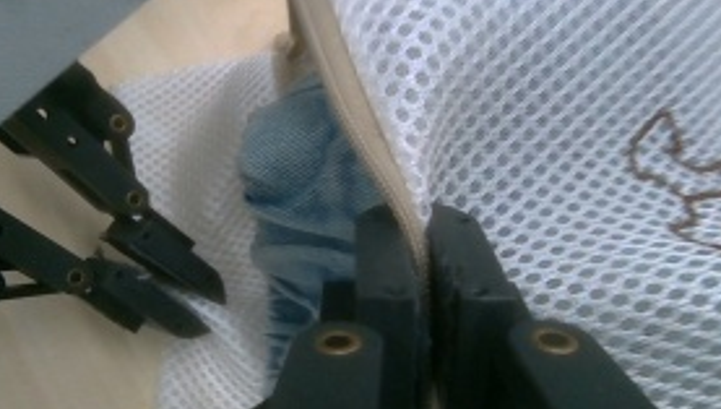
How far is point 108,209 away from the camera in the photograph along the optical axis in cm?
16.7

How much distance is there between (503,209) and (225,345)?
100mm

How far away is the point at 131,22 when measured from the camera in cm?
24.8

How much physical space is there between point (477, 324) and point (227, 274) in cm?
13.2

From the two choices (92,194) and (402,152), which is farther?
(92,194)

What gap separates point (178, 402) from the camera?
17.9cm

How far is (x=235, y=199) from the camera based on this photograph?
19.9cm

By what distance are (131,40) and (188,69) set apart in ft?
0.10

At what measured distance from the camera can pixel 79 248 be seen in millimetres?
202

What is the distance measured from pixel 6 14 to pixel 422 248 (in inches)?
3.05

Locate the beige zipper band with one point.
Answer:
[350, 115]

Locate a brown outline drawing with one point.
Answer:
(719,194)

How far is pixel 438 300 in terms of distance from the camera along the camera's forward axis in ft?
0.28

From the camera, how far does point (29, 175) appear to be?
0.21 metres

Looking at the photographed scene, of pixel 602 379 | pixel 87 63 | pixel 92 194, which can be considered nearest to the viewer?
pixel 602 379

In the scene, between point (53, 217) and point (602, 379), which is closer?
point (602, 379)

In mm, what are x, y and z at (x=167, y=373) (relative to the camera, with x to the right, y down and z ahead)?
(-63, 56, 184)

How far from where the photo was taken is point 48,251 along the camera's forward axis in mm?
152

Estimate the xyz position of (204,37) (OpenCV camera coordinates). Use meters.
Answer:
(-0.069, -0.073, 0.249)
